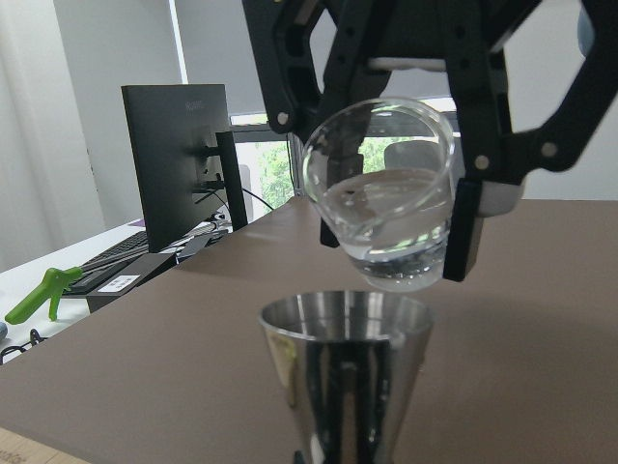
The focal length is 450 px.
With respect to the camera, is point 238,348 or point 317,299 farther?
point 238,348

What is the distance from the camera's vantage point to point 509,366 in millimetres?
495

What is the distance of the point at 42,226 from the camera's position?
2422 millimetres

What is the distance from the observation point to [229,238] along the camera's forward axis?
103.6cm

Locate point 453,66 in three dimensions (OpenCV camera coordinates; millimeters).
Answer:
(46, -54, 143)

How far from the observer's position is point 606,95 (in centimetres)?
12.9

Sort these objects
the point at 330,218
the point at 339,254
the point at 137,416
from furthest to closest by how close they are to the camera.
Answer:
the point at 339,254 → the point at 137,416 → the point at 330,218

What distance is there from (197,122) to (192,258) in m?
0.354

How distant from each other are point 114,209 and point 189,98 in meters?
1.511

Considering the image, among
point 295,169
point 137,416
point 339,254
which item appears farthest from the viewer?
point 295,169

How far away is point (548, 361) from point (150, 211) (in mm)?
707

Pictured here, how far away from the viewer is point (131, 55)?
2422mm

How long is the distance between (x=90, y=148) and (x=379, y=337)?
7.811 feet

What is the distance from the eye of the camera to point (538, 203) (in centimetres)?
108.7

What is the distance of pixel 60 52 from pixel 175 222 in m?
1.619

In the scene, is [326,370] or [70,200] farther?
[70,200]

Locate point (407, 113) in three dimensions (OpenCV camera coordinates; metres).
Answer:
(0.033, -0.041, 0.151)

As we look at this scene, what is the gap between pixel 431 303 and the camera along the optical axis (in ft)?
2.144

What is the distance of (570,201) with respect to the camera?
107.2cm

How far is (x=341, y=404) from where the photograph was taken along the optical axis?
0.440ft

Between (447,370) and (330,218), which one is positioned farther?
(447,370)

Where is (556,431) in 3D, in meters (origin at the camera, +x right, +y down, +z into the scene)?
(0.221, 0.176, 0.401)
